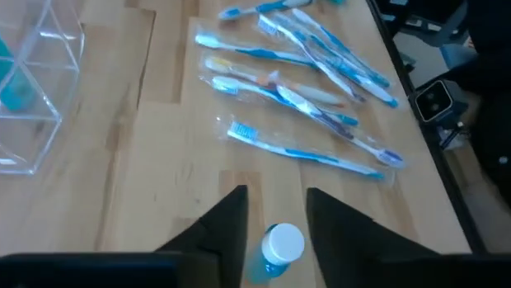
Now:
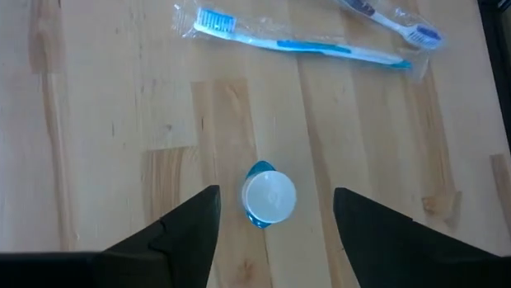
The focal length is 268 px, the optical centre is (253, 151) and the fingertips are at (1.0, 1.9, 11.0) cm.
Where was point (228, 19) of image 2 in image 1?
[253, 130]
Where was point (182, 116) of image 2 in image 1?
[209, 194]
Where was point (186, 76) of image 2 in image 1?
[217, 165]
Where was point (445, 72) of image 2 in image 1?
[409, 184]
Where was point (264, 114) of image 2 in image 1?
[272, 199]
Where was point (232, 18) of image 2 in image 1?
[255, 130]
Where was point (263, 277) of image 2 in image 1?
out of view
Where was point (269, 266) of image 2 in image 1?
out of view
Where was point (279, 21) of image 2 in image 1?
[288, 135]
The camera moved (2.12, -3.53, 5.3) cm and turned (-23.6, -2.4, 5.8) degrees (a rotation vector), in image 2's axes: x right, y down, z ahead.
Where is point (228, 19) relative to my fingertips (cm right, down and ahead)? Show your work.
Same point in image 1: (253, 130)
Lens distortion: small
With the camera's turn undone = (253, 130) rotated by (23.6, 2.4, -5.8) degrees = (257, 8)
Parallax in x = 257 - 228 = 29 px
Pixels from centre = 257 - 253 = 4 px
Depth = (focal length · move right - pixels from centre · move ahead) / parallax = (268 · 2.12 - 4 · 5.3) / 29 = (568.16 - 21.2) / 29 = 546.96 / 29 = 18.9 cm
Right of the camera = (x - centre x) · depth / focal length = (228 - 253) · 18.9 / 268 = -1.8 cm
Down from the camera = (y - centre y) · depth / focal length = (19 - 151) · 18.9 / 268 = -9.3 cm
From the fingertips = (right, down, depth) - fingertips = (-1.8, -9.3, 18.9) - (1.0, 1.9, 11.0) = (-2.8, -11.2, 7.9) cm
Would the fingertips close on that exact spot? no
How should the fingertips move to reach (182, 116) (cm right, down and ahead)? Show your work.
Same point in image 1: (209, 194)
Lens distortion: small
With the camera's turn undone = (209, 194) rotated by (23.6, 2.4, -5.8) degrees = (219, 86)
Parallax in x = 219 - 182 = 37 px
Pixels from centre = 219 - 253 = -34 px
Depth = (focal length · move right - pixels from centre · move ahead) / parallax = (268 · 2.12 - (-34) · 5.3) / 37 = (568.16 - (-180.2)) / 37 = 748.36 / 37 = 20.2 cm
Right of the camera = (x - centre x) · depth / focal length = (182 - 253) · 20.2 / 268 = -5.4 cm
Down from the camera = (y - centre y) · depth / focal length = (116 - 151) · 20.2 / 268 = -2.6 cm
From the fingertips = (right, down, depth) - fingertips = (-5.4, -2.6, 20.2) - (1.0, 1.9, 11.0) = (-6.4, -4.5, 9.2) cm
Would the fingertips close on that exact spot? no
